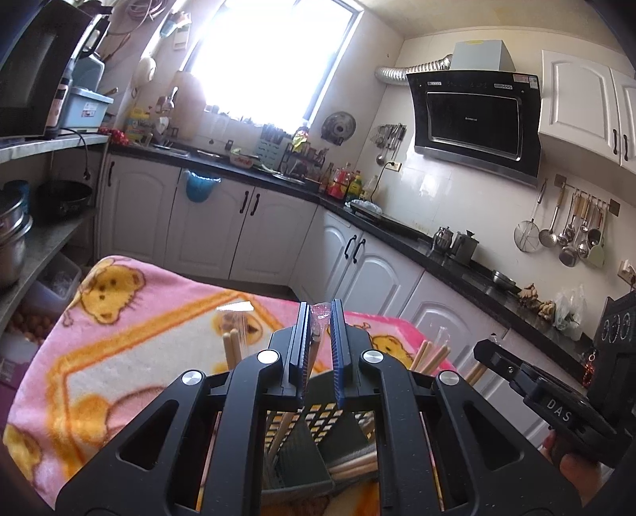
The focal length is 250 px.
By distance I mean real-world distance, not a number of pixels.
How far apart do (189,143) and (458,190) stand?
1.782 metres

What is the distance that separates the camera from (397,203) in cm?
168.0

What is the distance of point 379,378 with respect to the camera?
0.227 ft

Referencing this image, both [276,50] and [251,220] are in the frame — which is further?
[276,50]

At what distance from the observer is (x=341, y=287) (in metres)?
1.221

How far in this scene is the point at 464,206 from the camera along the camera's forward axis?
4.094ft

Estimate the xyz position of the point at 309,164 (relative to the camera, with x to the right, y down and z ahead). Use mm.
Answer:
(-58, -684, 1802)

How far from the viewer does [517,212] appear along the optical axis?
0.959 meters

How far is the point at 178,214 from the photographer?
3.612 feet

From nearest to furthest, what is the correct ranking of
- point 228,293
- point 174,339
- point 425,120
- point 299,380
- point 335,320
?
point 299,380 → point 335,320 → point 174,339 → point 228,293 → point 425,120

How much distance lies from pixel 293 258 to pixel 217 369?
1.278 m

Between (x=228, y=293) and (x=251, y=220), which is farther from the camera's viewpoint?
(x=251, y=220)

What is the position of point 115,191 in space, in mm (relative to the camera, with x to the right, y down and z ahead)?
(-997, -305, 872)

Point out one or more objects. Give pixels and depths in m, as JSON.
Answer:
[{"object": "wrapped utensil", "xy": [318, 318], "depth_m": 0.117}]

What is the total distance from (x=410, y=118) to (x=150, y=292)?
79.25 inches

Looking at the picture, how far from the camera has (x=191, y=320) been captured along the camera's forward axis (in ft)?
1.190

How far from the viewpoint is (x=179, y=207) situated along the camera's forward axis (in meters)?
1.088

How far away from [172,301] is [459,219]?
4.730 ft
